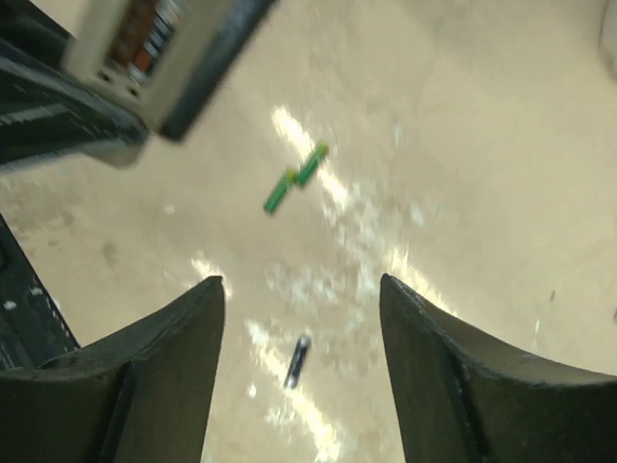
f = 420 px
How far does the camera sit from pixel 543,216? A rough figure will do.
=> About 0.34 meters
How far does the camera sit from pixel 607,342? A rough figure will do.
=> About 0.32 meters
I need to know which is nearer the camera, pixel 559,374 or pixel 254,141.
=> Pixel 559,374
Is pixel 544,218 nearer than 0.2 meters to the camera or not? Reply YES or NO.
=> NO
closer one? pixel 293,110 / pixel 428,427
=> Pixel 428,427
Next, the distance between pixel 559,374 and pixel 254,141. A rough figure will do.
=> About 0.35 meters
